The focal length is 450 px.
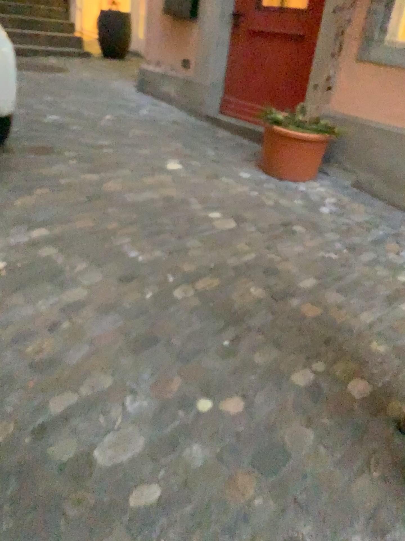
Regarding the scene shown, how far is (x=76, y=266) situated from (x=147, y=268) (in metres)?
0.32

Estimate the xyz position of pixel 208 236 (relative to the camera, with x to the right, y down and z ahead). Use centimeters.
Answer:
(4, -15, 244)

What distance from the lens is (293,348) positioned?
1.77m

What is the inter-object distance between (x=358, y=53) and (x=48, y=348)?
114 inches

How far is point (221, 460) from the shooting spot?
1.30m

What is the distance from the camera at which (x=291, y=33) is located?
3.74 metres

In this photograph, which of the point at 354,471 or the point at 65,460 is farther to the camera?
the point at 354,471

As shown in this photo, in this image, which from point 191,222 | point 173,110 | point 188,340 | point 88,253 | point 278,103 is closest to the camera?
point 188,340

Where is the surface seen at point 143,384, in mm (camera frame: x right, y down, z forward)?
(-192, 395, 1494)

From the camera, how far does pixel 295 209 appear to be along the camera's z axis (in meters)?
2.94

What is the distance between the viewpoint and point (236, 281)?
2105 millimetres

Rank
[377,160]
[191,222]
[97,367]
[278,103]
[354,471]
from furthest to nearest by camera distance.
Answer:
[278,103] → [377,160] → [191,222] → [97,367] → [354,471]

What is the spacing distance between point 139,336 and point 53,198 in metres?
1.21

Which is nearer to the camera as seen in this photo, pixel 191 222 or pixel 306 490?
pixel 306 490

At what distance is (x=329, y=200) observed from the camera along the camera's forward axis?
3170 millimetres

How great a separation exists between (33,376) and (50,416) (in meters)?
0.18

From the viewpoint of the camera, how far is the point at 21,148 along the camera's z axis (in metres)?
3.10

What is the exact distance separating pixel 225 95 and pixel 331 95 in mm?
1323

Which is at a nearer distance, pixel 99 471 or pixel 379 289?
pixel 99 471

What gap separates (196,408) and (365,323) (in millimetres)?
929

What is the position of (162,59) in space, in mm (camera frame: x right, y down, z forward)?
(-405, -2116, 4680)

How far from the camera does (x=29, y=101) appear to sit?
13.5 feet

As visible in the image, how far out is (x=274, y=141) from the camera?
10.7ft
